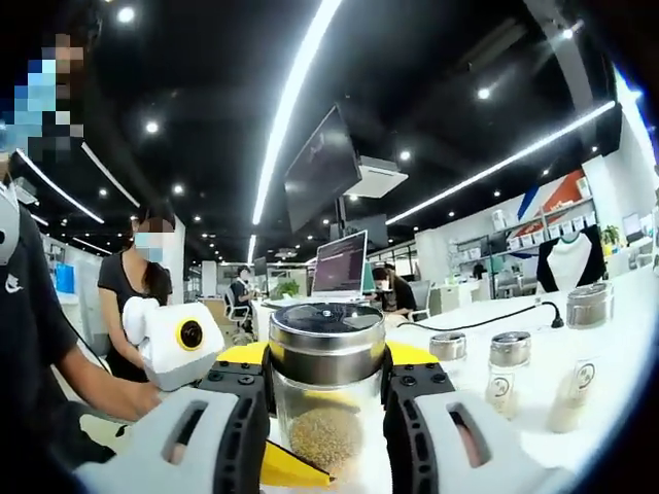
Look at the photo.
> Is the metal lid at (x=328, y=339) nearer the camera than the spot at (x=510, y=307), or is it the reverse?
metal lid at (x=328, y=339)
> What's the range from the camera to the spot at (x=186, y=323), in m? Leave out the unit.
0.129
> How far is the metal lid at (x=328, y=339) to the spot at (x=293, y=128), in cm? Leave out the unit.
307.8
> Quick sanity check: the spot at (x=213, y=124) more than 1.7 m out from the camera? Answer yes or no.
Yes.
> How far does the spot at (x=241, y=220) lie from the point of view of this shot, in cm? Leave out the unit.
521.1
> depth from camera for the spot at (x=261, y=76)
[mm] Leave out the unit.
1700
